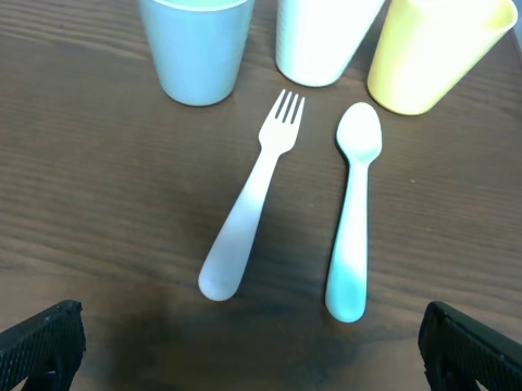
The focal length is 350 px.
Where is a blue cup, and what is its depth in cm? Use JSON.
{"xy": [197, 28], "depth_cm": 19.7}
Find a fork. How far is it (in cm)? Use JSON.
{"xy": [221, 273], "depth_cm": 19.4}
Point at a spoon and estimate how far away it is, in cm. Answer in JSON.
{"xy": [359, 135], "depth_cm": 25.3}
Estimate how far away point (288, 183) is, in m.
0.235
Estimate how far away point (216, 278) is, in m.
0.191
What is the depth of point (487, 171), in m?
0.261
